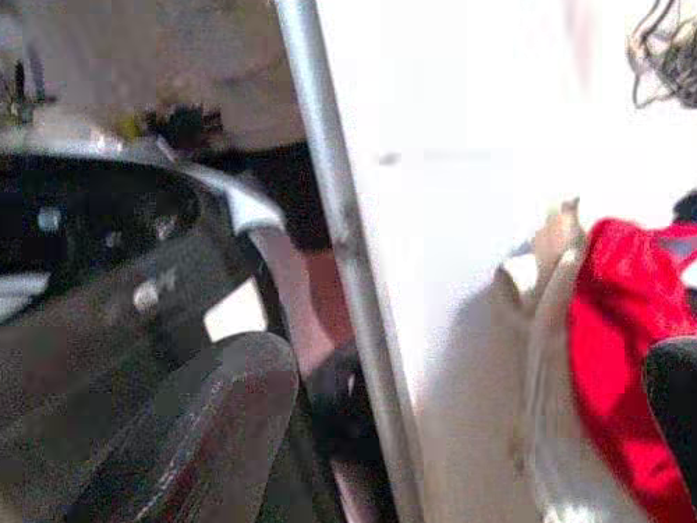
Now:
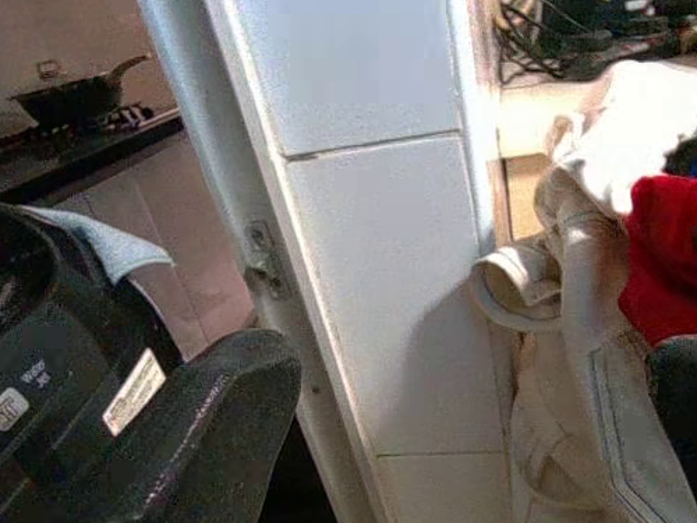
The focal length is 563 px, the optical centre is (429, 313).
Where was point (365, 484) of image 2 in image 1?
[408, 432]
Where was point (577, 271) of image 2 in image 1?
[557, 286]
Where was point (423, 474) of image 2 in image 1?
[454, 437]
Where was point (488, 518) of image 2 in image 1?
[504, 491]
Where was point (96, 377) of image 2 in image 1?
[205, 292]
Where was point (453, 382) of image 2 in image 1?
[482, 364]
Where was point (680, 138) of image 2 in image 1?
out of view
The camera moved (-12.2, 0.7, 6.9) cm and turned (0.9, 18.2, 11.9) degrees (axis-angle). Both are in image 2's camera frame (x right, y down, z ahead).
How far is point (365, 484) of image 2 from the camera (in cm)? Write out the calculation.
Same point in image 1: (408, 432)
Lens distortion: small
With the camera's turn undone = (408, 432) rotated by (-0.9, -18.2, -11.9) degrees = (250, 470)
Parallax in x = 250 - 365 = -115 px
Pixels from centre = 250 - 429 = -179 px
Depth = (focal length · move right - pixels from centre · move ahead) / parallax = (563 · (-12.2) - (-179) · 6.9) / (-115) = (-6868.6 - (-1235.1)) / (-115) = -5633.5 / (-115) = 49.0 cm
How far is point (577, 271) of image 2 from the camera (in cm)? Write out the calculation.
Same point in image 1: (557, 286)
Lens distortion: small
With the camera's turn undone = (557, 286) rotated by (-0.9, -18.2, -11.9) degrees = (370, 288)
Parallax in x = 370 - 577 = -207 px
Pixels from centre = 370 - 429 = -59 px
Depth = (focal length · move right - pixels from centre · move ahead) / parallax = (563 · (-12.2) - (-59) · 6.9) / (-207) = (-6868.6 - (-407.1)) / (-207) = -6461.5 / (-207) = 31.2 cm
